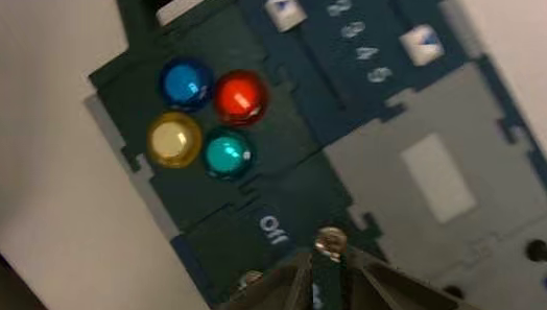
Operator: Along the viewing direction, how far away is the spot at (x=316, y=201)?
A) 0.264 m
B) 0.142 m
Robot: A) 0.264 m
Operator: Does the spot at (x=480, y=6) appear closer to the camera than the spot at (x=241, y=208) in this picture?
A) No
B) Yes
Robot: A) No
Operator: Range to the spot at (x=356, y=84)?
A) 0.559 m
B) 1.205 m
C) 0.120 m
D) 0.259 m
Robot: D) 0.259 m
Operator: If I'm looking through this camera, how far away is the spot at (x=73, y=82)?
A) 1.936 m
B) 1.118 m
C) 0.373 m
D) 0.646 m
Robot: C) 0.373 m
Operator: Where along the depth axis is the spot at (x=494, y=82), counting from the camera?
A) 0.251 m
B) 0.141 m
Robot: A) 0.251 m
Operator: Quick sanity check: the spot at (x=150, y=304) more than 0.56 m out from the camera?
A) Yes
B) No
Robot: B) No
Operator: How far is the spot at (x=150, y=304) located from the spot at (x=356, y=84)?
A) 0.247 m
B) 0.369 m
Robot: A) 0.247 m
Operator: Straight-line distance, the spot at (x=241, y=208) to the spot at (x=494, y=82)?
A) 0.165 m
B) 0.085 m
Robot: A) 0.165 m
